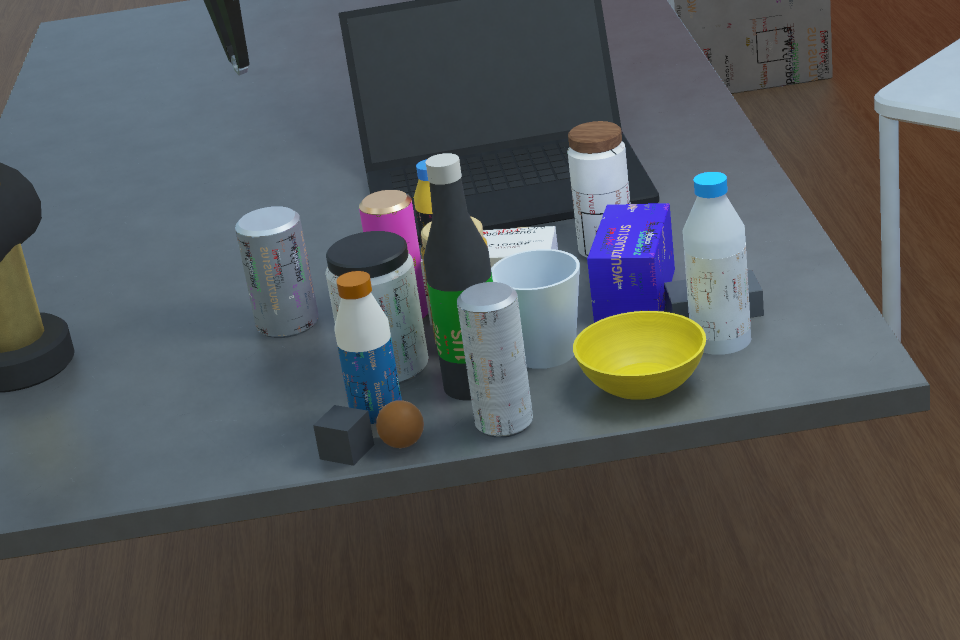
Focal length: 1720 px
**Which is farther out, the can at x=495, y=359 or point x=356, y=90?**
point x=356, y=90

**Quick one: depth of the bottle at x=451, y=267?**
1.54 m

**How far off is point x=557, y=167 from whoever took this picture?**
2.04 m

